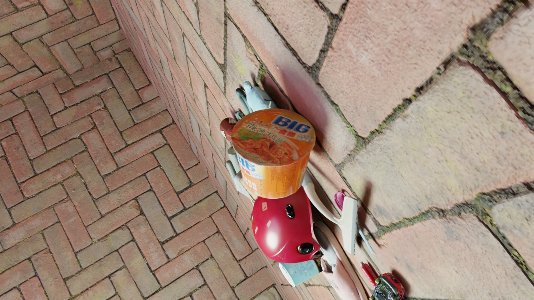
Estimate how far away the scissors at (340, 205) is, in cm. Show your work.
Edges: (335, 194), (375, 253)
Physical size parallel to the image plane ≈ 13.5 cm
Apparent size = √((375 - 335)² + (253 - 194)²) = 71 px
Focal length ≈ 380 px
Depth = focal length · physical size / apparent size = 380 · 13.5 / 71 = 72.3 cm
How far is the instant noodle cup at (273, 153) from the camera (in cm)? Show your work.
Edges: (273, 108), (273, 198)
Physical size parallel to the image plane ≈ 16.8 cm
Apparent size = 198 - 108 = 90 px
Depth = focal length · physical size / apparent size = 380 · 16.8 / 90 = 70.9 cm
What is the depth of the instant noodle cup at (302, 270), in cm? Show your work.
Edges: (282, 272), (321, 268)
Physical size parallel to the image plane ≈ 11.5 cm
Apparent size = √((321 - 282)² + (272 - 268)²) = 39 px
Depth = focal length · physical size / apparent size = 380 · 11.5 / 39 = 112.1 cm
